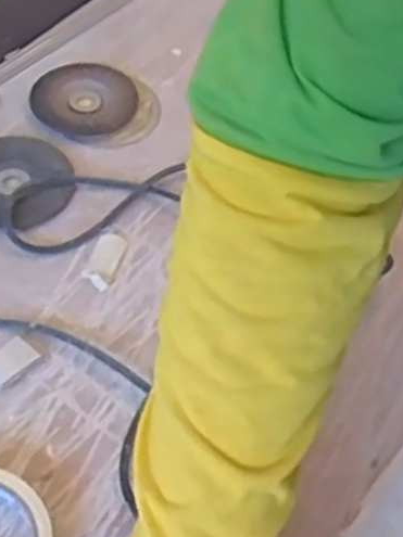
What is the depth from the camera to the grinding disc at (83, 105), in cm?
74.6
